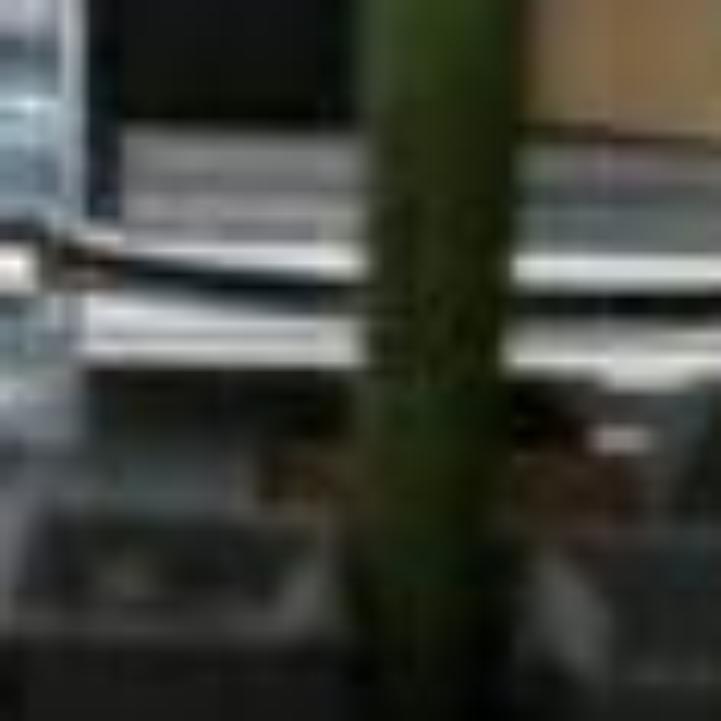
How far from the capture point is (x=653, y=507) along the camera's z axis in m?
1.674

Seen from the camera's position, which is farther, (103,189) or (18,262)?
(103,189)

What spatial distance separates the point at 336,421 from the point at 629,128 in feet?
1.803

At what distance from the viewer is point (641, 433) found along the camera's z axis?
1638 millimetres

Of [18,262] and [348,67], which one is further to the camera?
[348,67]

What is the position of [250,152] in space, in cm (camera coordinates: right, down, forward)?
(-3.3, -6.2, 55.4)

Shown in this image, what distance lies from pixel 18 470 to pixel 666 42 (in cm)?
76.3

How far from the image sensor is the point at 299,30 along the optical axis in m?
1.512

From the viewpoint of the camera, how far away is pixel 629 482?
1.671 metres

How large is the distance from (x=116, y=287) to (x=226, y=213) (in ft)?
0.371

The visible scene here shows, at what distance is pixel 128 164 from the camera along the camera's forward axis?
1.780 ft

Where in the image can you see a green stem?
(446,311)

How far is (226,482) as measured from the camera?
1660 mm

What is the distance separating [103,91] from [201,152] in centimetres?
6.2

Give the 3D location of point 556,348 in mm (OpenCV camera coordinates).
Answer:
(60, -4, 567)

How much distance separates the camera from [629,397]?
5.271ft

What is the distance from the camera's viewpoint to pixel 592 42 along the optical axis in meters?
1.159
